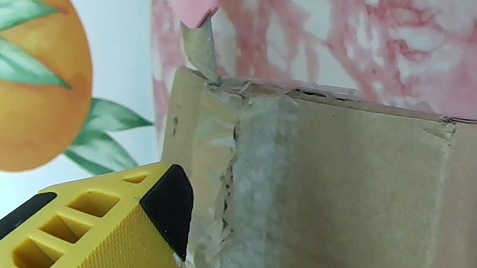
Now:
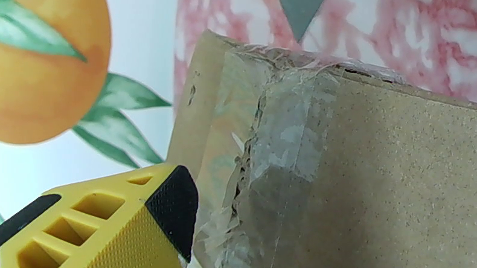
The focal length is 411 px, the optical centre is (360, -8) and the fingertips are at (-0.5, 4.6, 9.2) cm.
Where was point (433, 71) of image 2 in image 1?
[384, 67]
